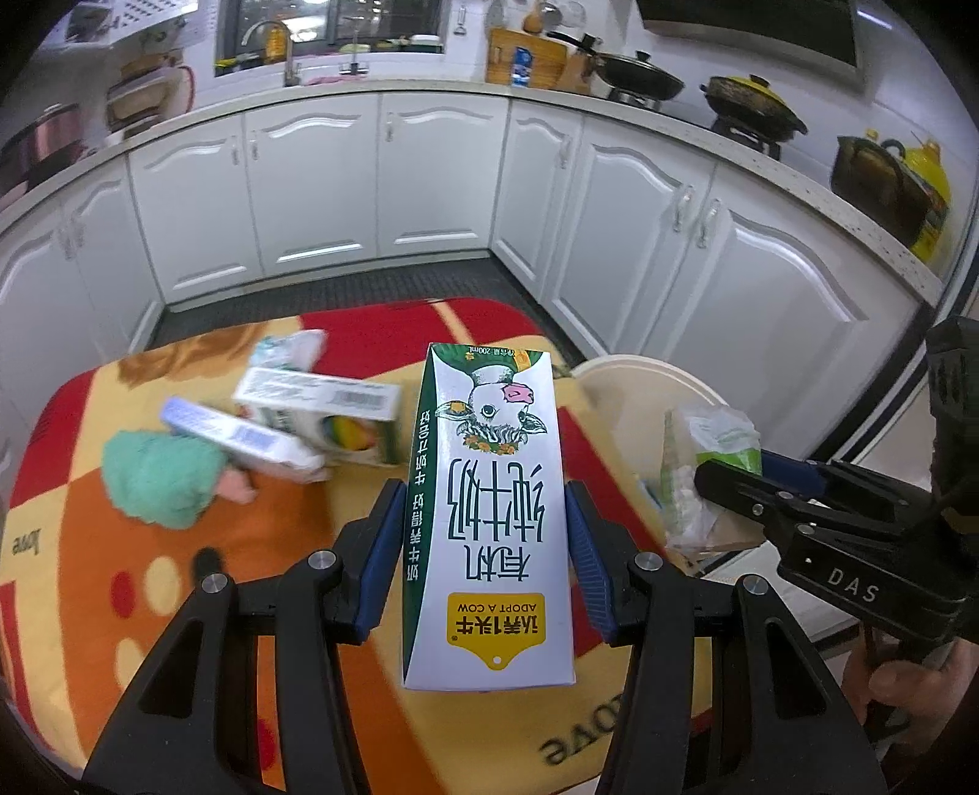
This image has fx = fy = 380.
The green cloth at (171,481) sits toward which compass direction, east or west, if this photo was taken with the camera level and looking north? west
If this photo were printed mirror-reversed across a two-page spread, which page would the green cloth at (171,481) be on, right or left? right
